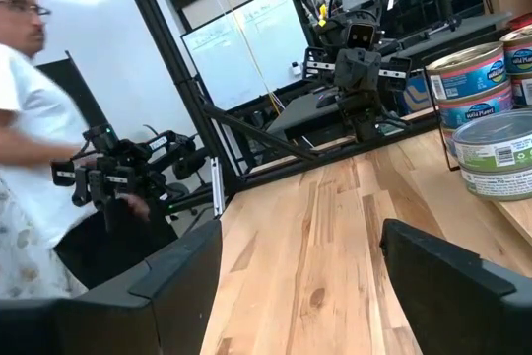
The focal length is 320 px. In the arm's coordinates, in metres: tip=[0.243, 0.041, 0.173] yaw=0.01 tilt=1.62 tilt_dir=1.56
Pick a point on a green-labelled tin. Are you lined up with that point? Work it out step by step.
Green-labelled tin: at (507, 141)
Going straight down, the gripper lands: below the image
Error right in the image ≈ 0.188 m
Error up in the image ≈ 0.193 m
Image right, in the arm's axes = (cos(yaw), sin(yaw)) = (cos(0.01), sin(0.01)) = (1.000, 0.010)
Image up, in the arm's axes = (-sin(yaw), cos(yaw)) = (-0.010, 1.000)
Move = error right × image right + error up × image up = 0.188 × (1.000, 0.010) + 0.193 × (-0.010, 1.000) = (0.186, 0.195) m
New position = tip + move = (0.243, 0.041) + (0.186, 0.195) = (0.429, 0.236) m
Distance to move = √(0.186² + 0.195²) = 0.269 m
Lined up (within 0.02 m)? 0.269 ≥ 0.02, so no
